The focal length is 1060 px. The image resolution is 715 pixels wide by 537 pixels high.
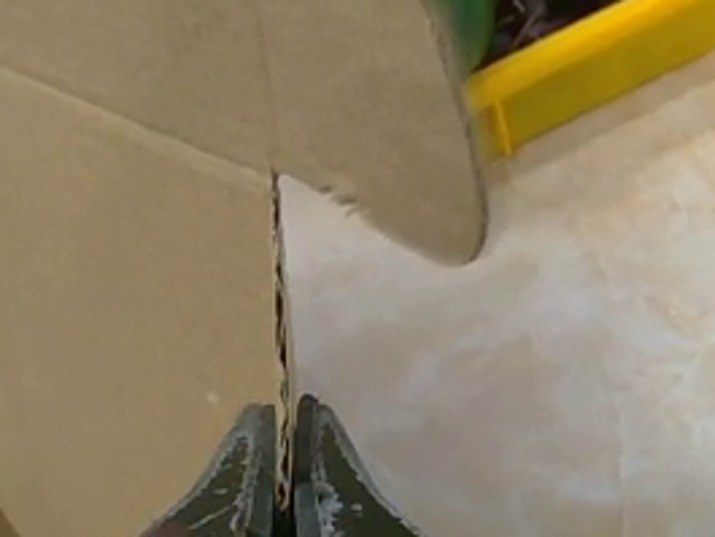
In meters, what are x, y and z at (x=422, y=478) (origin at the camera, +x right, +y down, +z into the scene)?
(0.026, 0.085, 0.428)

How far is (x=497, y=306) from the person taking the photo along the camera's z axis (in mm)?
468

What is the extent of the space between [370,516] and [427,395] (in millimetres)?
351

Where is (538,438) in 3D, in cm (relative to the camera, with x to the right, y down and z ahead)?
(7.2, 6.8, 42.6)

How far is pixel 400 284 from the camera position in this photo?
488mm

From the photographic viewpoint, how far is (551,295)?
1.524ft

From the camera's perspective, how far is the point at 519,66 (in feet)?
1.52

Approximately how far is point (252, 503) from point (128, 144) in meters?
0.09

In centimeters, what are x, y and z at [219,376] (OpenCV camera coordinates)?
(-2.5, 1.9, 18.9)

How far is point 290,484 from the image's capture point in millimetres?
113

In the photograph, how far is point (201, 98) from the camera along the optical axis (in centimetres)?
16.3

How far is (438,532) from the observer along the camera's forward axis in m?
0.41

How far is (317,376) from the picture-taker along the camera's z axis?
0.47 m

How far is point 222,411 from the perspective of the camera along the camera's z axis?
193 mm

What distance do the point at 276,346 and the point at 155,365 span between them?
0.138 ft

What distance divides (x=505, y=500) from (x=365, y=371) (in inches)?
3.46

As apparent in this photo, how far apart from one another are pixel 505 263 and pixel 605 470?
110mm
